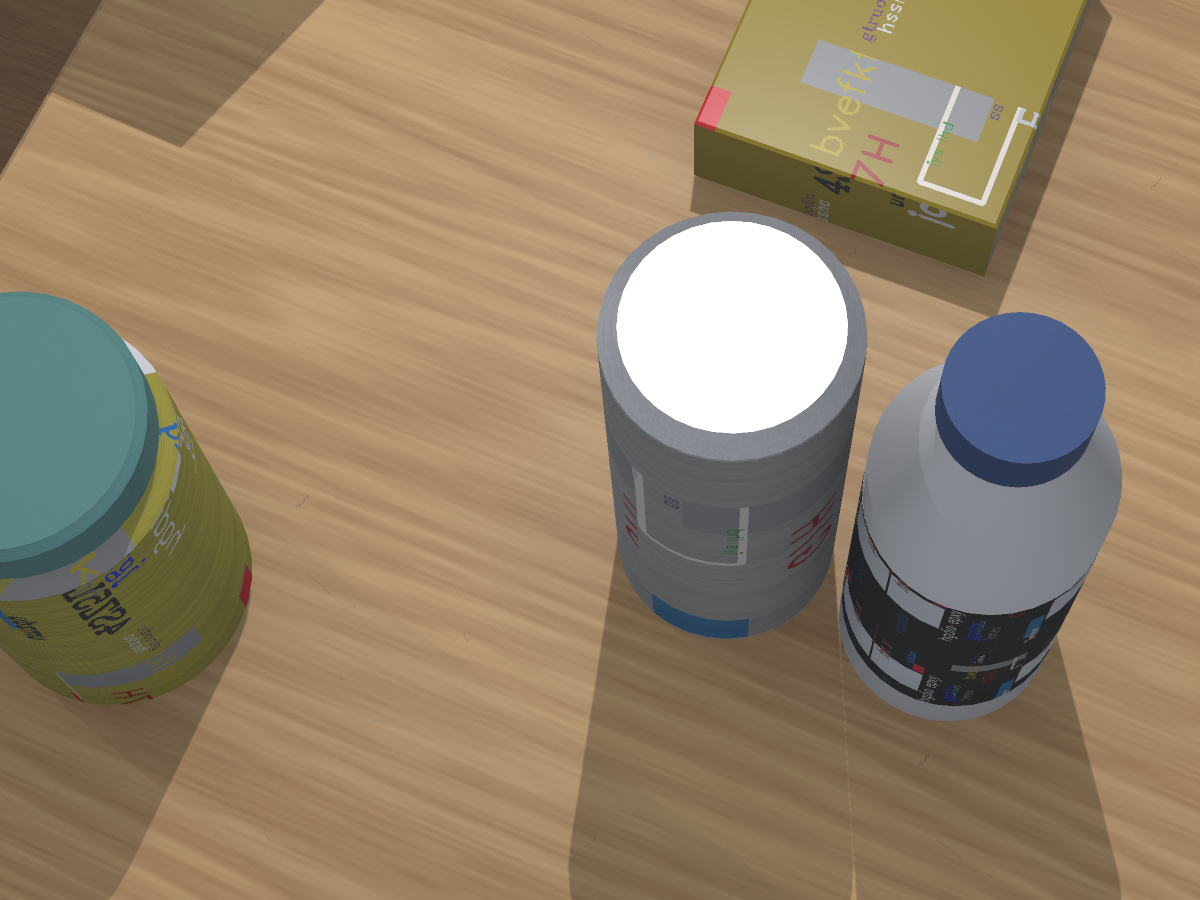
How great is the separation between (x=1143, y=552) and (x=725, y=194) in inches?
5.58

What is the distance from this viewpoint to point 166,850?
1.847ft

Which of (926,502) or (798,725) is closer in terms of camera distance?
(926,502)

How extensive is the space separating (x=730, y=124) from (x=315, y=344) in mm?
120

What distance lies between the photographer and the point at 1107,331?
1.967ft

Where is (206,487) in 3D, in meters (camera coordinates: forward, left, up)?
(0.528, 0.088, -0.008)

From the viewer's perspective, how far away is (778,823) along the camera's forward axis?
55.9 cm

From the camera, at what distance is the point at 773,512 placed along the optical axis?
486mm

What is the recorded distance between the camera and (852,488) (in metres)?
0.588

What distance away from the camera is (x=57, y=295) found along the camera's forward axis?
61.5 cm

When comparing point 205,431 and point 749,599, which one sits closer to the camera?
point 749,599

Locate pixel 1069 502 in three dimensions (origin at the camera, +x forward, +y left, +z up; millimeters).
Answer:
(453, -90, -10)

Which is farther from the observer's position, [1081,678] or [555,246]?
[555,246]

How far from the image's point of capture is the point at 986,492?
17.60 inches

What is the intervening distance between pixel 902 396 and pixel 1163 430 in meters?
0.138

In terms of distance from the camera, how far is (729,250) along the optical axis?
0.464 metres

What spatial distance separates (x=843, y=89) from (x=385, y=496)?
154 millimetres
